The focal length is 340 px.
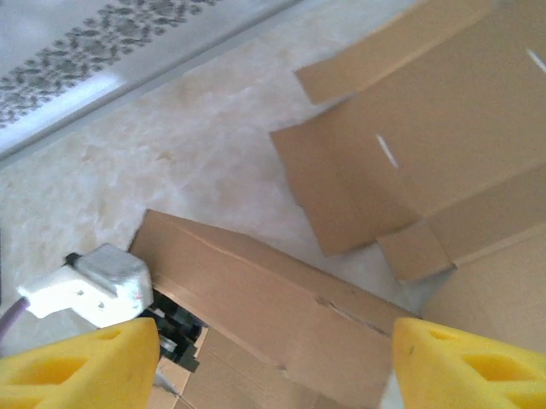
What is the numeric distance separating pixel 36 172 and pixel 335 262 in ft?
1.81

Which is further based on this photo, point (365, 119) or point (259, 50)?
point (259, 50)

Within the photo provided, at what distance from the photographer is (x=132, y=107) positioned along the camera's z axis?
0.51 metres

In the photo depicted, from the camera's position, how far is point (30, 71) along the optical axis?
0.48 m

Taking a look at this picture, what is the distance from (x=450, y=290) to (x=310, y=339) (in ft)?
0.56

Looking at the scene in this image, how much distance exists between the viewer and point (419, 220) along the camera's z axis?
0.31 metres

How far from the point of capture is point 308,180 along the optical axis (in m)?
0.37

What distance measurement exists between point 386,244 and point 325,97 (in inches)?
6.66

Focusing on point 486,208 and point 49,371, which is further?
point 486,208

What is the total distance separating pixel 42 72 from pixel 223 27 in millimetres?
273

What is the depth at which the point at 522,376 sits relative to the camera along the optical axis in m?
0.07

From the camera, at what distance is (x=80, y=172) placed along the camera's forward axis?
0.53 meters

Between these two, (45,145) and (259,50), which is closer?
(259,50)

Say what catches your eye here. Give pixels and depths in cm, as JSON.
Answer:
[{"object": "table", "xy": [196, 145], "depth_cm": 44.0}]

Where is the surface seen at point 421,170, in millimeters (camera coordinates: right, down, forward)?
(142, -36, 319)

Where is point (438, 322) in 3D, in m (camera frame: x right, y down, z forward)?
(0.145, 0.100, 0.292)

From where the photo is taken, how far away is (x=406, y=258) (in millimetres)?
312

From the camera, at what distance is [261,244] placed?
1.117 feet
